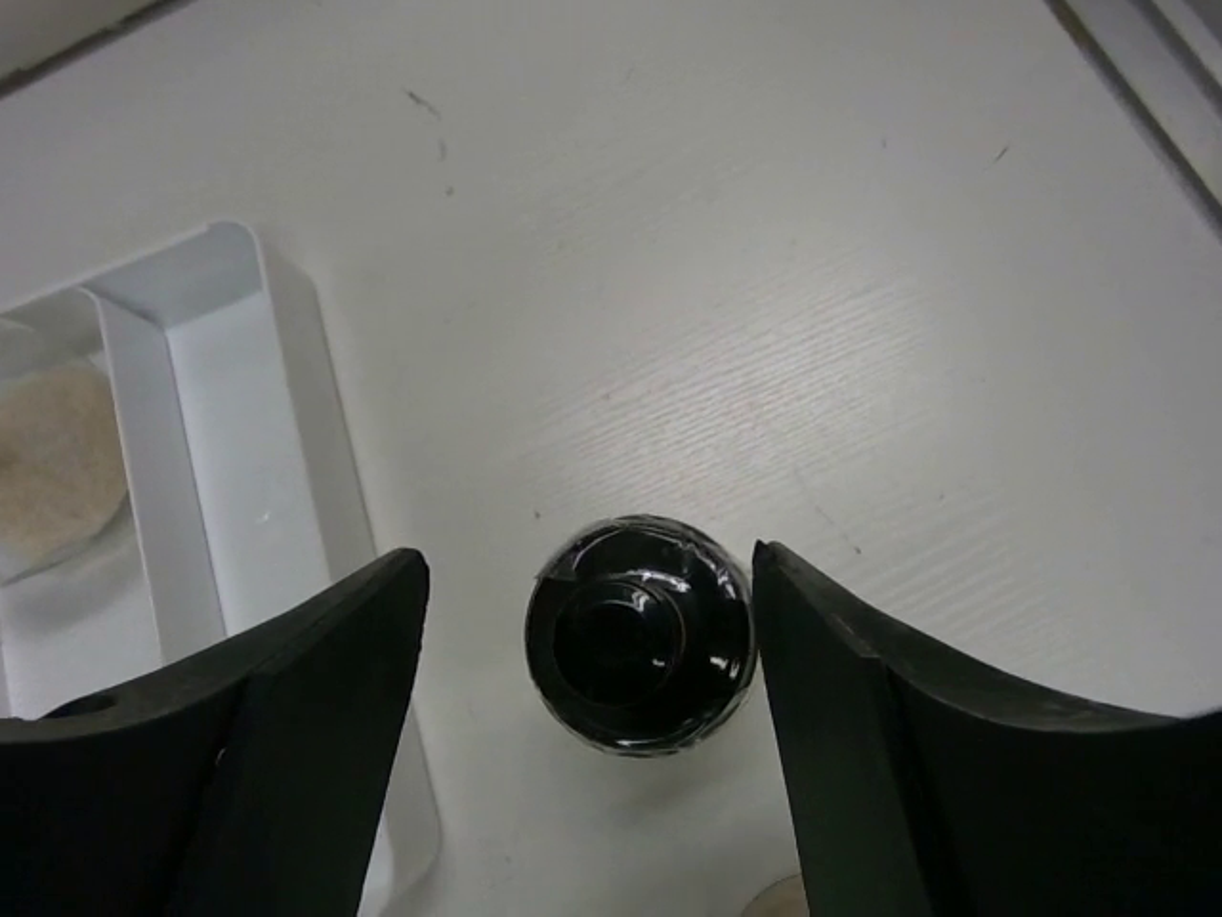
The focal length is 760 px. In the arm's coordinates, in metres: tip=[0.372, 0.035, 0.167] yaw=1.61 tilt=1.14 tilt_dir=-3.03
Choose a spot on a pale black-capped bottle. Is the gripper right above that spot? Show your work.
Pale black-capped bottle: pixel (642, 633)
Spot straight below the gripper: (609, 574)
Error right in the image ≈ 0.007 m
Error up in the image ≈ -0.013 m
Image right, in the arm's axes = (cos(yaw), sin(yaw)) = (cos(1.61), sin(1.61)) = (-0.039, 0.999)
Image up, in the arm's axes = (-sin(yaw), cos(yaw)) = (-0.999, -0.039)
Move = error right · image right + error up · image up = 0.007 · (-0.039, 0.999) + (-0.013) · (-0.999, -0.039) = (0.013, 0.007) m
Goal = tip + move = (0.372, 0.035) + (0.013, 0.007) = (0.385, 0.042) m
Distance to move = √(0.013² + 0.007²) = 0.015 m
Lined up (within 0.02 m)? 0.015 < 0.02, so yes
